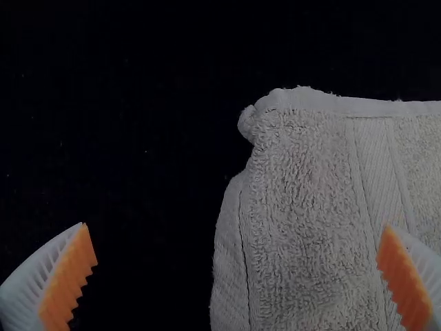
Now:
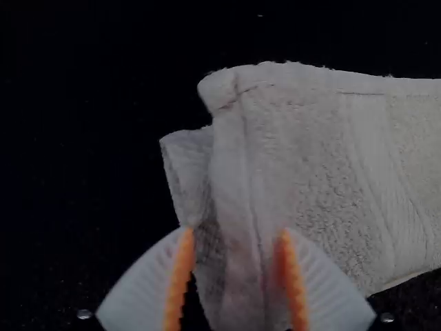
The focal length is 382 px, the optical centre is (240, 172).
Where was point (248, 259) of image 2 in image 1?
out of view
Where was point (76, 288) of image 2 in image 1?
out of view
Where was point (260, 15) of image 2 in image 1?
out of view
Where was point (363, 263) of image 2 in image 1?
out of view
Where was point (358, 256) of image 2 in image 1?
out of view
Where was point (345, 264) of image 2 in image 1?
out of view
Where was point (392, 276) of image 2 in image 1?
out of view
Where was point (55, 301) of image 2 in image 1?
out of view
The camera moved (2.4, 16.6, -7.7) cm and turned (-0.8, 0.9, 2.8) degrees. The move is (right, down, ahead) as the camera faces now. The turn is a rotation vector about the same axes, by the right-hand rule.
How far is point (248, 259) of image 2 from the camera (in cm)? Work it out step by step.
Match in image 1: out of view, so can't triangulate
Depth by eye ≈ 12.6 cm
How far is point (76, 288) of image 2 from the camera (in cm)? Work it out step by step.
Match in image 1: out of view, so can't triangulate
Depth by eye ≈ 13.3 cm
